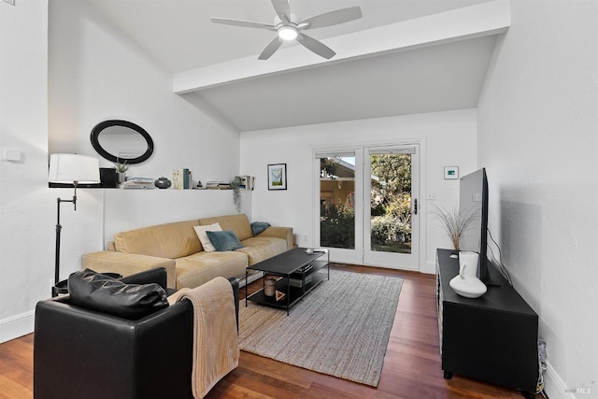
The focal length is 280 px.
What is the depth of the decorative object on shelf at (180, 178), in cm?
402.7
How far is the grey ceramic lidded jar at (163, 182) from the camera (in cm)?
373.2
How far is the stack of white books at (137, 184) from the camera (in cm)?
342.5
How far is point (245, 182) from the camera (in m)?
5.414
